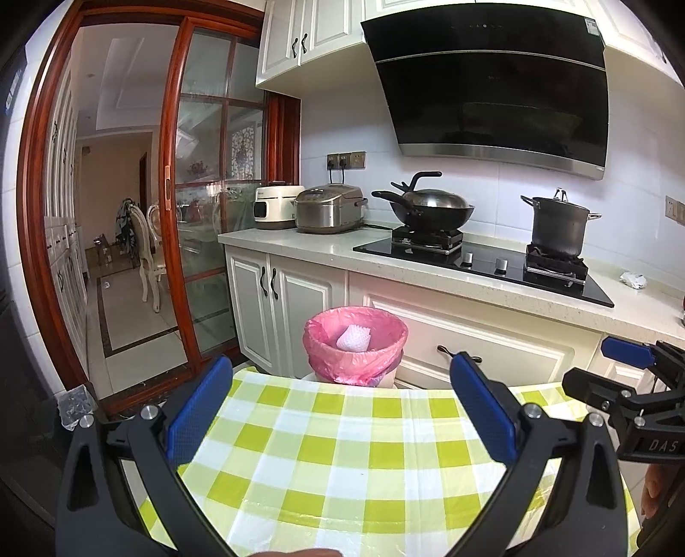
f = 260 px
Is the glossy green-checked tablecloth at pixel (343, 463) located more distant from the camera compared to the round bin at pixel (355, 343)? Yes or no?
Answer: No
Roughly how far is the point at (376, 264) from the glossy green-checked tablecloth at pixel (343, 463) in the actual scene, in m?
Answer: Somewhere around 0.492 metres.
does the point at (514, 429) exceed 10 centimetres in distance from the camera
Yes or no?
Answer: No
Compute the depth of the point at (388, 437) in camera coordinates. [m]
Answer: Its depth is about 0.393 metres.
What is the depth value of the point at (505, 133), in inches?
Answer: About 28.4 inches from the camera.
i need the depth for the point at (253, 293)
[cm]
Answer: 116.7 centimetres from the camera.
